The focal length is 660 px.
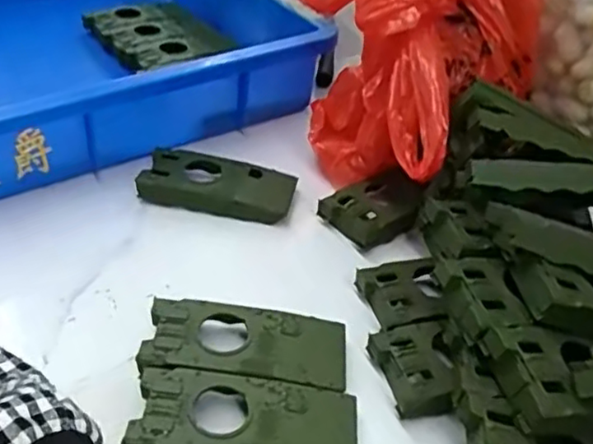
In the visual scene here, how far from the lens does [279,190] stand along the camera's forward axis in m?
0.452

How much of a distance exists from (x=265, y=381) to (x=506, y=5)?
28.0 cm

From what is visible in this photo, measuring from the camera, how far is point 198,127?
49.8cm

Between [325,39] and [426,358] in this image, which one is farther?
[325,39]

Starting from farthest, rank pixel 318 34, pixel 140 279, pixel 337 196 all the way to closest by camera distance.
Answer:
pixel 318 34 > pixel 337 196 > pixel 140 279

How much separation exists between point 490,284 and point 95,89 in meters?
0.268

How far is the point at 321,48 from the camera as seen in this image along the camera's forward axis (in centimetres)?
51.8

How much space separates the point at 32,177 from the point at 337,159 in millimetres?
212

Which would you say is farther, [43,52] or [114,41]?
[43,52]

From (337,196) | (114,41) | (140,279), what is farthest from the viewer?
(114,41)

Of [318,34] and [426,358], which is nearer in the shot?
[426,358]

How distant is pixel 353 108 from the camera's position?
0.471m

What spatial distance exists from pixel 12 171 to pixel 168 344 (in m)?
0.190

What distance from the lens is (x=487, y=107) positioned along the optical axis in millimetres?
382

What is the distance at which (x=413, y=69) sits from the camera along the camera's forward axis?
0.395 meters

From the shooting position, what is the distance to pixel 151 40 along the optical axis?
602 mm

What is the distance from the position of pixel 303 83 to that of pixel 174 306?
0.255 meters

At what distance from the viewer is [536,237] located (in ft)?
1.035

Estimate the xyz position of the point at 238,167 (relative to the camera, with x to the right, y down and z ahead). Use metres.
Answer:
(-0.041, -0.039, 0.464)

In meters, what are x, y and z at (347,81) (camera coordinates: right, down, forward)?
(0.037, -0.103, 0.482)

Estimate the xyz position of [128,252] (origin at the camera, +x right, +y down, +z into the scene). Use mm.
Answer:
(-107, 20, 413)

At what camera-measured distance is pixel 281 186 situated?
456mm

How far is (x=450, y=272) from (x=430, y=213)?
5.6 centimetres
